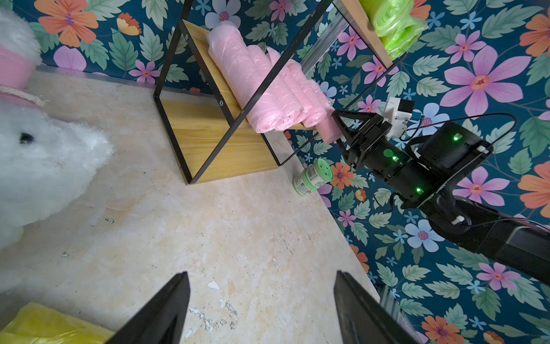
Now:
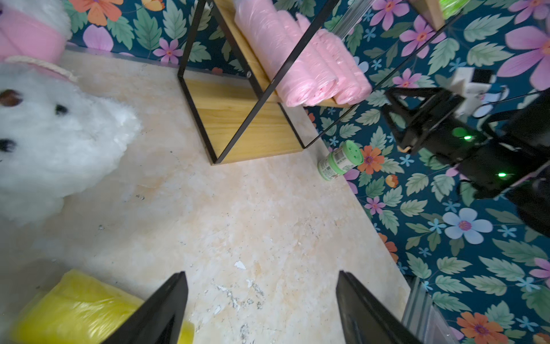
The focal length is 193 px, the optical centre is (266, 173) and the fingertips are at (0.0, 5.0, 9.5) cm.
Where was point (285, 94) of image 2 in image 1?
[254, 123]
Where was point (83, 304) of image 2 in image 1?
[40, 340]
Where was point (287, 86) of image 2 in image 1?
[256, 116]
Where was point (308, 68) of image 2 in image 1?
[276, 100]
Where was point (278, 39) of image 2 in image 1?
[248, 74]
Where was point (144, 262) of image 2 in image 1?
[111, 288]
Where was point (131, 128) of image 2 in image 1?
[101, 152]
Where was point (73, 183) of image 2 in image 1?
[36, 211]
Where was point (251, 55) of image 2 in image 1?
[224, 85]
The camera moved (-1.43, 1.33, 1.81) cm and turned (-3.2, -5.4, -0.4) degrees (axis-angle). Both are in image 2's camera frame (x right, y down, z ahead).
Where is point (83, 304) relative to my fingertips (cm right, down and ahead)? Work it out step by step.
Match in image 1: (40, 340)
Lens distortion: small
Corrected for the turn = (40, 340) rotated by (3.2, 5.4, 0.4) degrees = (86, 307)
Disparity in x = 86 - 83 = 3 px, too small to triangulate
Estimated depth ≈ 17.2 cm
Right of the camera ≈ -16.4 cm
Down from the camera ≈ 11.0 cm
From the fingertips = (right, down, depth) - fingertips = (-16.4, 11.0, 17.2) - (0.0, 5.0, 9.5) = (-16.4, 6.0, 7.7) cm
Would the fingertips close on that exact spot? no
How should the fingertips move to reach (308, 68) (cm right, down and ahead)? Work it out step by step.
Match in image 1: (276, 100)
Lens distortion: small, but non-square pixels can throw off triangulation
Estimated depth ≈ 24.9 cm
Right of the camera ≈ 5.6 cm
Down from the camera ≈ -12.7 cm
From the fingertips = (right, down, depth) - fingertips = (5.6, -12.7, 24.9) - (0.0, 5.0, 9.5) = (5.6, -17.7, 15.4) cm
Would the fingertips close on that exact spot? no
